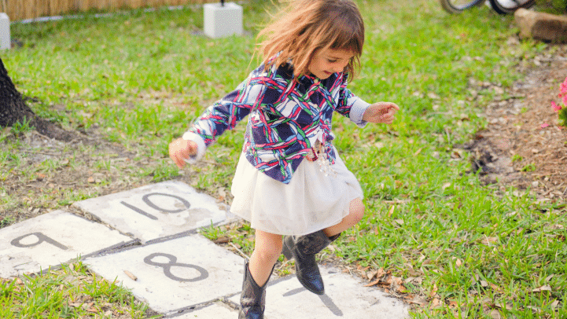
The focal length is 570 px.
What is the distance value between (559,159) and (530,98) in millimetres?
1384

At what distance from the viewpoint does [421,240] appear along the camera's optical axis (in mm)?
3232

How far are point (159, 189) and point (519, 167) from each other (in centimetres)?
256

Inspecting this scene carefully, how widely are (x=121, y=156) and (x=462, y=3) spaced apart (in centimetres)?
620

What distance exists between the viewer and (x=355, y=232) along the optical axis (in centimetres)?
335

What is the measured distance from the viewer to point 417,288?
113 inches

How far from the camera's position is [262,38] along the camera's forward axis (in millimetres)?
7183

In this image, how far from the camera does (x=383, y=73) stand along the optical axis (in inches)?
235

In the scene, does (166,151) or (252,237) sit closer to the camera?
(252,237)

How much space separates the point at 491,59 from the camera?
6.17 m

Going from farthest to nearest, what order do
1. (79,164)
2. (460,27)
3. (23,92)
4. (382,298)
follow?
(460,27), (23,92), (79,164), (382,298)

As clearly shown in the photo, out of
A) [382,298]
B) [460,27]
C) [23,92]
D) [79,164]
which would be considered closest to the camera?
[382,298]

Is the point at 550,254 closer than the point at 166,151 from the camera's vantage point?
Yes

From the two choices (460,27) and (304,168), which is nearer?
(304,168)

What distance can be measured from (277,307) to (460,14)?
643 cm

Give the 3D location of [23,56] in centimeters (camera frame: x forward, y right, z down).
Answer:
(608, -277, -110)

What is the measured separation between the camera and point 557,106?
4180 millimetres

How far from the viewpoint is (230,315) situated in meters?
2.61

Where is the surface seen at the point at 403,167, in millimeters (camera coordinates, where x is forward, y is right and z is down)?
(4105, 878, 60)

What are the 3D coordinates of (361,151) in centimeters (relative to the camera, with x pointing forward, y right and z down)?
(444, 61, -6)

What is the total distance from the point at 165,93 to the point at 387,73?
230 centimetres

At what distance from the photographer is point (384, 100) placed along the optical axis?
519 centimetres

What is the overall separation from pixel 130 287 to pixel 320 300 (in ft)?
3.03
